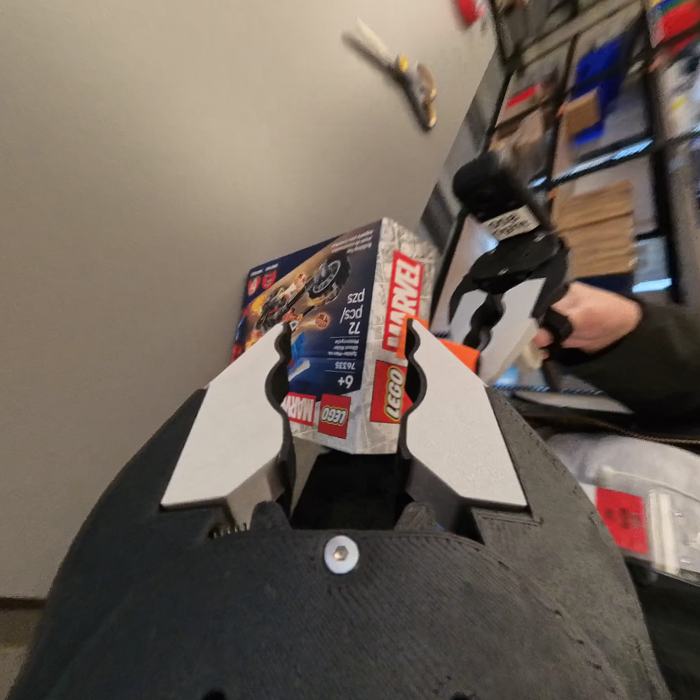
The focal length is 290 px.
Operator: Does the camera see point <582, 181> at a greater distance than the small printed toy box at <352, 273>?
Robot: yes
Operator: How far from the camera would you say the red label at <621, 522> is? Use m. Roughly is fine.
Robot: 0.23
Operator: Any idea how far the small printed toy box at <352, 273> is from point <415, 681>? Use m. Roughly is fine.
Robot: 0.14
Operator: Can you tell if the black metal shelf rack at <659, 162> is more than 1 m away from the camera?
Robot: yes
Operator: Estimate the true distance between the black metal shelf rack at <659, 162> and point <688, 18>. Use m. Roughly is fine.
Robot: 1.50
